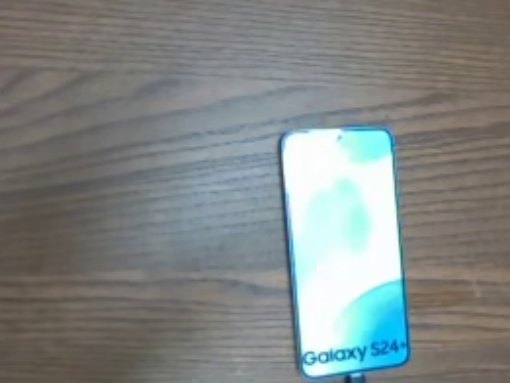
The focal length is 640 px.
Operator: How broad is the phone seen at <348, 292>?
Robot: Looks like 7.4 centimetres.
